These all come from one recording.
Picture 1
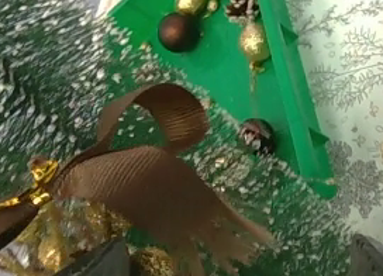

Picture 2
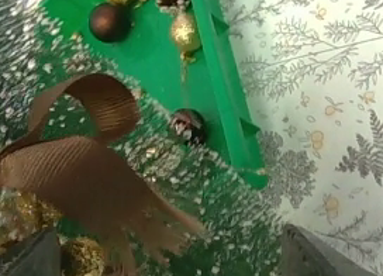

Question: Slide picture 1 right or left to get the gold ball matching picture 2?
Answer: left

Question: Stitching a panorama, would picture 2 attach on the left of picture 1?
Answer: no

